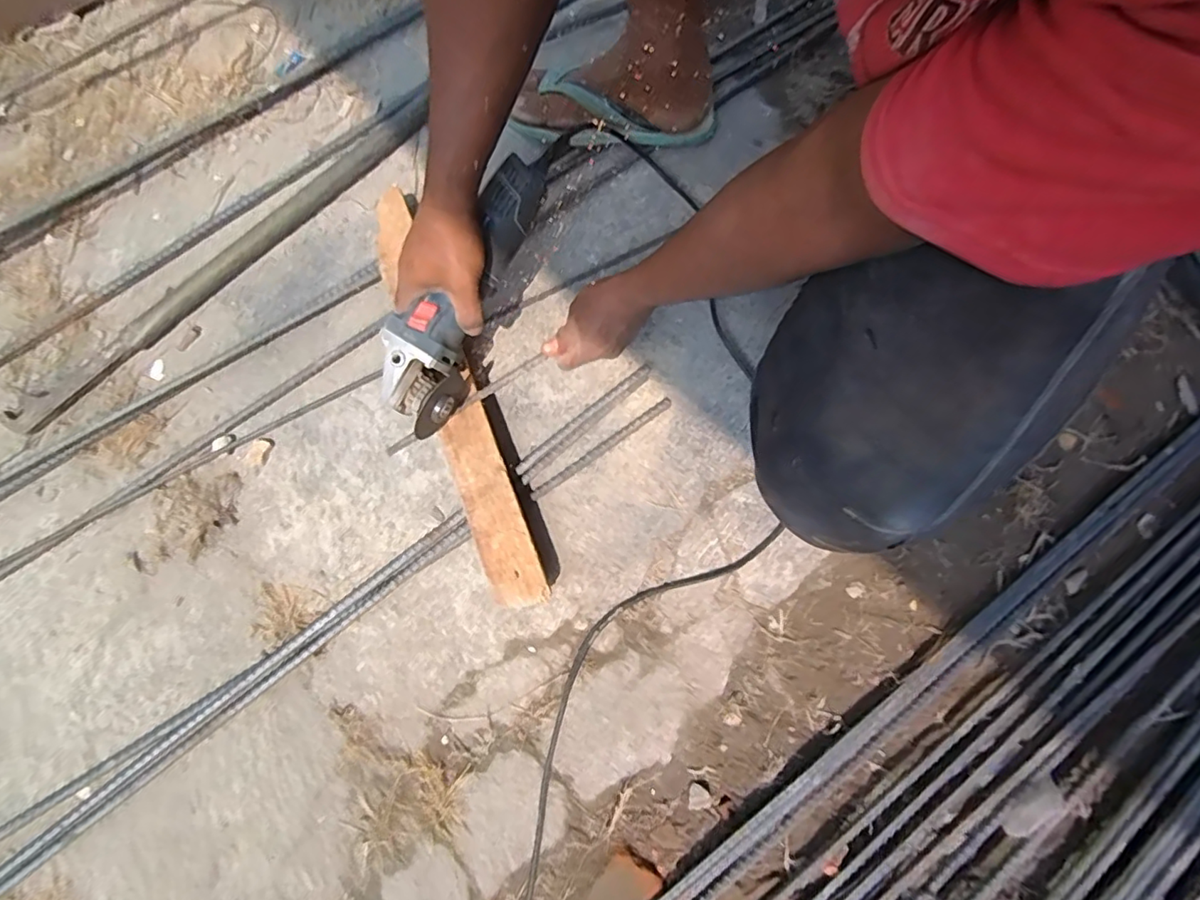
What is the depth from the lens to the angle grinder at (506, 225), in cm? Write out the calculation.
Opposite edges: (548, 146), (430, 436)
Physical span across the view ≈ 31.3 cm
Apparent span = √((548 - 430)² + (436 - 146)²) = 313 px
Focal length ≈ 570 px
Depth = focal length × physical span / apparent span = 570 × 31.3 / 313 = 57.0 cm
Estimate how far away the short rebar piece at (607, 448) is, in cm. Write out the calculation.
Opposite edges: (530, 496), (671, 402)
Physical span across the view ≈ 19.4 cm
Apparent span = √((671 - 530)² + (496 - 402)²) = 169 px
Depth = focal length × physical span / apparent span = 570 × 19.4 / 169 = 65.4 cm
